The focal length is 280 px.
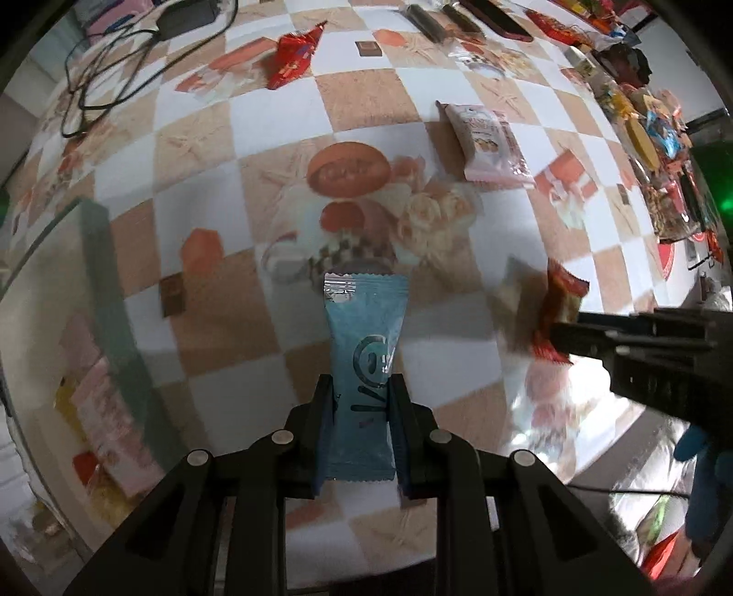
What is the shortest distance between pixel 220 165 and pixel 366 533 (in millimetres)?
273

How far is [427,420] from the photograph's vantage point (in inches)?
3.43

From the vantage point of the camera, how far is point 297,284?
15.5 centimetres

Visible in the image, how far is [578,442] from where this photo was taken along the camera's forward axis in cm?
17.9

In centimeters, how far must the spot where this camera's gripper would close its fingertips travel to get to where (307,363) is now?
3.9

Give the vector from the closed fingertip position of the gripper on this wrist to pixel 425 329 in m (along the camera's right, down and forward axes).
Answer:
(0.039, -0.025, 0.032)

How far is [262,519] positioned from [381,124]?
0.210 meters

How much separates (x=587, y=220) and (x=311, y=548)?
1.162 ft

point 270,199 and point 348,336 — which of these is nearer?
point 348,336

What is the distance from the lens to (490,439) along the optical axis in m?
0.168

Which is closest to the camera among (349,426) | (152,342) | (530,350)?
(349,426)

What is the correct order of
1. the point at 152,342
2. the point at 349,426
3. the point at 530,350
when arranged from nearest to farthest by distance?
the point at 349,426, the point at 152,342, the point at 530,350

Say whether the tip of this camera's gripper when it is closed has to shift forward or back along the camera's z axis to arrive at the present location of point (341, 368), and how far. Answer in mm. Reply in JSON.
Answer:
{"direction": "back", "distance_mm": 21}

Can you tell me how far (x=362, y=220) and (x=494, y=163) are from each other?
0.321ft

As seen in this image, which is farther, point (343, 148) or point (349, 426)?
point (343, 148)

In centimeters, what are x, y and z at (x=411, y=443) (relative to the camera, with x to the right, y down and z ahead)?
(1.5, 3.8, 7.4)

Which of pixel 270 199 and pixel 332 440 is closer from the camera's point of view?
pixel 332 440

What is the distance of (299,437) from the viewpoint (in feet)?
0.259

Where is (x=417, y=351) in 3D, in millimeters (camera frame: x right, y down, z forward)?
(34, 23, 162)

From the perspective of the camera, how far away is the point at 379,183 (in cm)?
16.0

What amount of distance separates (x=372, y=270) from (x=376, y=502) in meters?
0.152

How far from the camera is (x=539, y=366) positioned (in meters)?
0.173

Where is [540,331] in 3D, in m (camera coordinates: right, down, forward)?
(0.122, 0.013, 0.162)

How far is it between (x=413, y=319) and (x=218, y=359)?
11.7cm

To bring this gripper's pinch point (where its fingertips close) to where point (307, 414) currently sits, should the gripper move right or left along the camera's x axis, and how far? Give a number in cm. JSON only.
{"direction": "left", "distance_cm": 1.8}

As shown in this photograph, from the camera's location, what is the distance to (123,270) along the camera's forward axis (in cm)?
14.0

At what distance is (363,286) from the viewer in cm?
11.8
